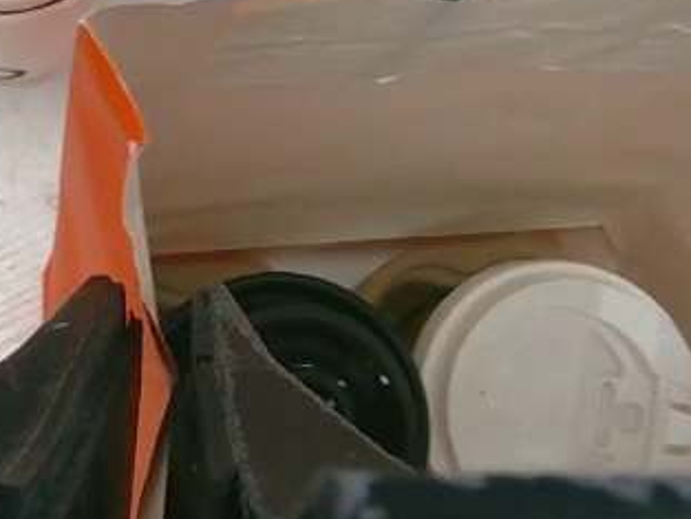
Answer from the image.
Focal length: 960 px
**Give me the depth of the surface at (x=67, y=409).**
approximately 9.0 centimeters

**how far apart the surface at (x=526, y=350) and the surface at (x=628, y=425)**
approximately 3.8 centimeters

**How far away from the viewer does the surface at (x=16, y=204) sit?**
approximately 37.7 centimeters

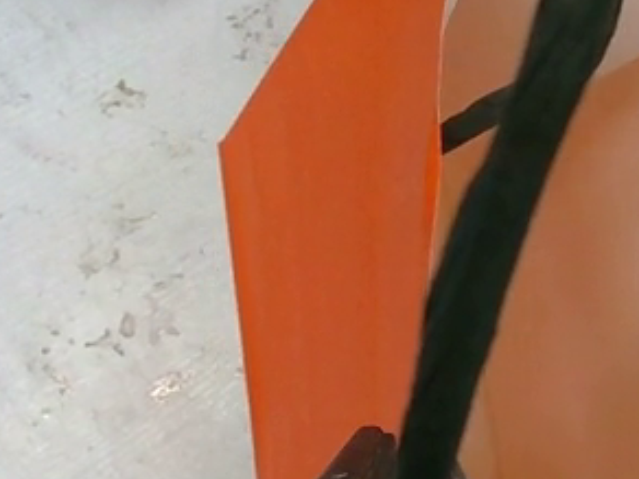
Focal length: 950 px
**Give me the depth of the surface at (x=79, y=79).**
approximately 46.1 centimeters

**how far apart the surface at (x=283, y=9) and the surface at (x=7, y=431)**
approximately 23.0 centimeters

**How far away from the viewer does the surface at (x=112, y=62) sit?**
approximately 46.2 centimeters

